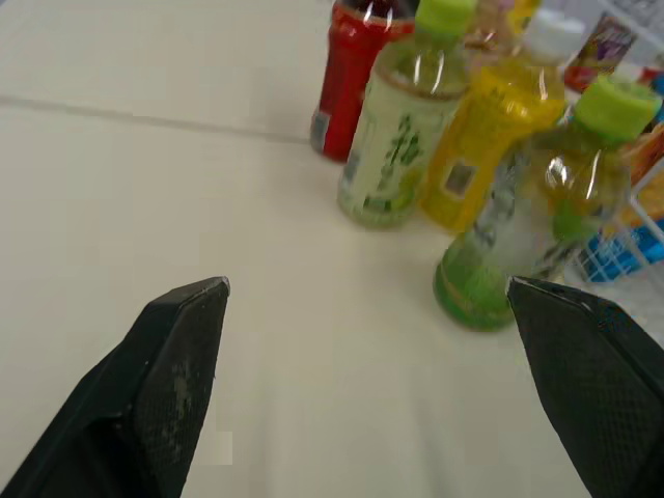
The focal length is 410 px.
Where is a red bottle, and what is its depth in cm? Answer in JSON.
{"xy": [365, 25], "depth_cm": 27.2}
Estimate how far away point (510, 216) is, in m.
0.21
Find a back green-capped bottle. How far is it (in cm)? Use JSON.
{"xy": [418, 82], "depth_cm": 23.2}
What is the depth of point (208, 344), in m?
0.09
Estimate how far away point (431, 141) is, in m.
0.26
